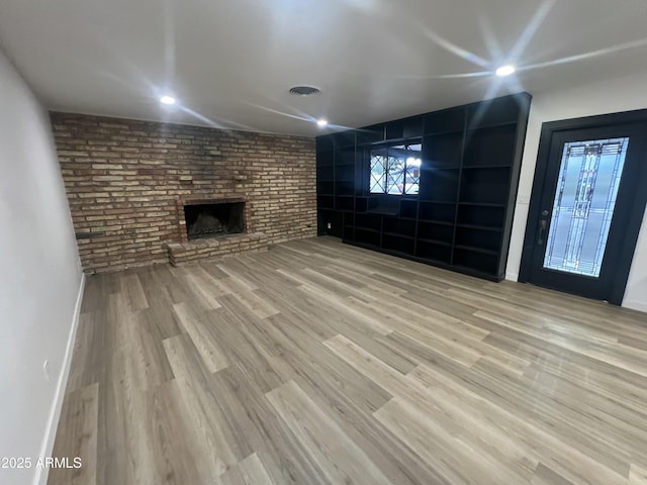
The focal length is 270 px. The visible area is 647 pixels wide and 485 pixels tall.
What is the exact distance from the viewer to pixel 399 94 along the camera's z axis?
10.0 feet

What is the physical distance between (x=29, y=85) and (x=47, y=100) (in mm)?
553

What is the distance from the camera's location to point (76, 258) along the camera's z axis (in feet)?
11.2

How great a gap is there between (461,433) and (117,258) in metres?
4.74

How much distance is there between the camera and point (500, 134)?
11.1ft

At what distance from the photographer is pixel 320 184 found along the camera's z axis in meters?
6.16

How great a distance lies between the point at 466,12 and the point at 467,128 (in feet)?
7.25

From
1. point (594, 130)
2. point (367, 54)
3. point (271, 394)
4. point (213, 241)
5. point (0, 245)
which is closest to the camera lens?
point (0, 245)

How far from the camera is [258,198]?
5.37 m

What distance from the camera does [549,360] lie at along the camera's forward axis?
2.00 meters

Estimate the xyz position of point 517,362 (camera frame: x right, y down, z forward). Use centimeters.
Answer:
(144, 89, 199)

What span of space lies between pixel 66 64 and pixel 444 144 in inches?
168

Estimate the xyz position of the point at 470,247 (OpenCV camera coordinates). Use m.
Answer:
(2.10, 0.06, 3.80)

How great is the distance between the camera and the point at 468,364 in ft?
6.47

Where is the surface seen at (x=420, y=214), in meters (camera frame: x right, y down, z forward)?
(1.58, -0.45, 4.35)

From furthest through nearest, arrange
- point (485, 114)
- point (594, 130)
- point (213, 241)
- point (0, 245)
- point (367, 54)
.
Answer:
point (213, 241) → point (485, 114) → point (594, 130) → point (367, 54) → point (0, 245)

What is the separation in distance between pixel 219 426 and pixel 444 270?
3.52m

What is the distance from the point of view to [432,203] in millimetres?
4270

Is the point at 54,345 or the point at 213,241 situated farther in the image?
the point at 213,241

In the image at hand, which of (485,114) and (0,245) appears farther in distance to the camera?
(485,114)

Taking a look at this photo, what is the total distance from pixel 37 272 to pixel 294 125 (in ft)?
12.9

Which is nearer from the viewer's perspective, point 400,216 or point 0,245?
point 0,245

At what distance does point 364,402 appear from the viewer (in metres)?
1.65
